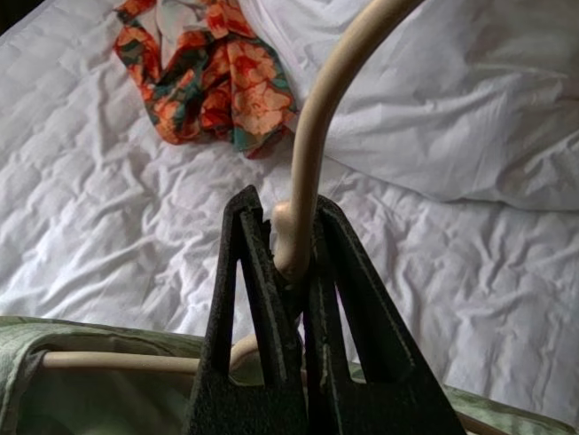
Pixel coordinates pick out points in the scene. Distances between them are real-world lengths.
<question>How far is the point at (14, 100) away from the point at (3, 281)? Reply in plain English.</question>
<answer>Straight-line distance, the point at (14, 100) to the point at (3, 281): 349 millimeters.</answer>
<question>What depth does the camera see the point at (419, 285) at? Use a full sentence.</question>
<answer>The range from the camera to the point at (419, 285) is 893 millimeters.</answer>
<question>Given the point at (84, 65) and the point at (25, 267), return the one closer to the camera. Use a full sentence.</question>
<answer>Looking at the point at (84, 65) and the point at (25, 267), what sits nearer the lens is the point at (25, 267).</answer>
<question>Estimate the real-world distance between the point at (25, 267) and the point at (419, 285). Use a full sentence.</question>
<answer>The distance of the point at (25, 267) from the point at (419, 285) is about 590 millimeters.</answer>
<question>I need to know which is nearer the camera, the point at (505, 245) or the point at (3, 281). Use a full sentence.</question>
<answer>In the comparison between the point at (505, 245) and the point at (3, 281), the closer to the camera is the point at (3, 281).</answer>
